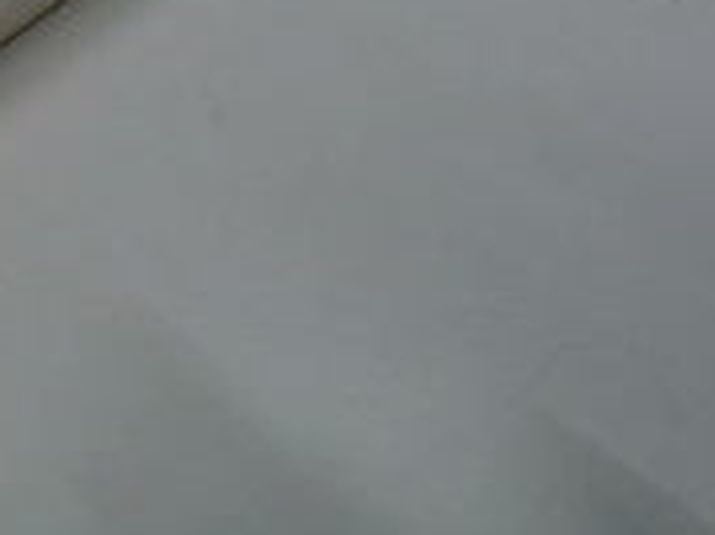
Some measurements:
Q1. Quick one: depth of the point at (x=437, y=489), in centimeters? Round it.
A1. It's about 12 centimeters away.

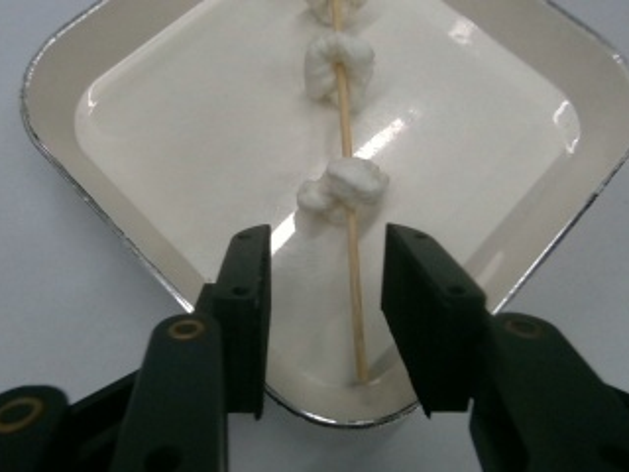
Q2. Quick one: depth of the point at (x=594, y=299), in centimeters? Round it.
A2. It's about 14 centimeters away.

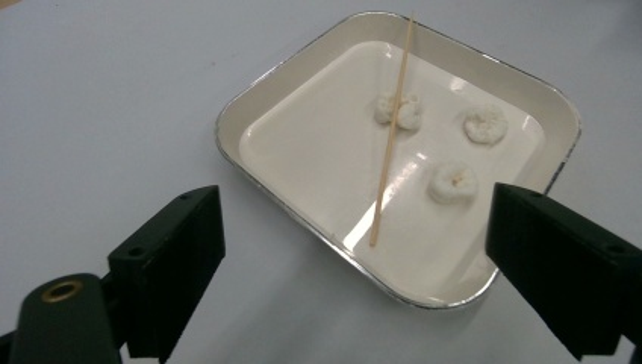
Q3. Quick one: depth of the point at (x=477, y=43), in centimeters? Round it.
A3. It's about 23 centimeters away.

